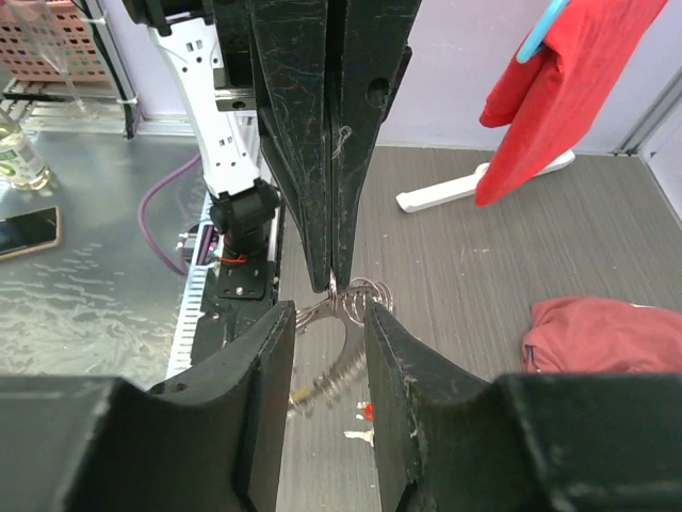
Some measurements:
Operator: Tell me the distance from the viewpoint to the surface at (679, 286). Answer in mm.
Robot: 667
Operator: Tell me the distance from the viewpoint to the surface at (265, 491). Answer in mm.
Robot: 87
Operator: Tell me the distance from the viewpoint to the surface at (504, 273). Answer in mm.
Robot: 663
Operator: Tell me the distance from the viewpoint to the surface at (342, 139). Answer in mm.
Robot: 141
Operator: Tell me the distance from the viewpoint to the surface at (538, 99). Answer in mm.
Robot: 415
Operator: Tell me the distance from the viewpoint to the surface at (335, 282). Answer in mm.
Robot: 172
